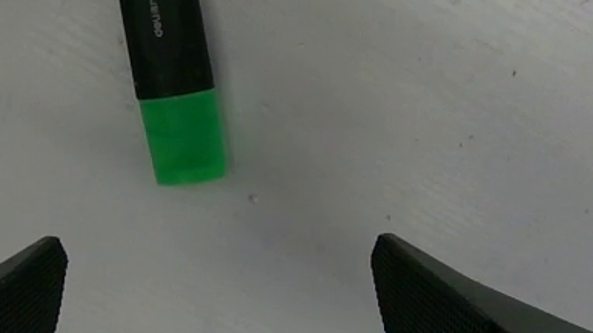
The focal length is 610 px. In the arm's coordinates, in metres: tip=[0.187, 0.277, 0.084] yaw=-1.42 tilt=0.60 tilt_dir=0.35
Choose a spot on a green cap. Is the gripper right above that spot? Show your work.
Green cap: pixel (185, 140)
Going straight down, the gripper lands at: (248, 151)
Error right in the picture ≈ -0.021 m
Error up in the picture ≈ 0.007 m
Picture right, in the arm's axes = (cos(yaw), sin(yaw)) = (cos(-1.42), sin(-1.42)) = (0.150, -0.989)
Picture up, in the arm's axes = (-sin(yaw), cos(yaw)) = (0.989, 0.150)
Move = error right · picture right + error up · picture up = -0.021 · (0.150, -0.989) + 0.007 · (0.989, 0.150) = (0.004, 0.022) m
Goal = tip + move = (0.187, 0.277) + (0.004, 0.022) = (0.191, 0.299) m
Distance to move = √(0.004² + 0.022²) = 0.022 m
Lined up (within 0.02 m)? 0.022 ≥ 0.02, so no
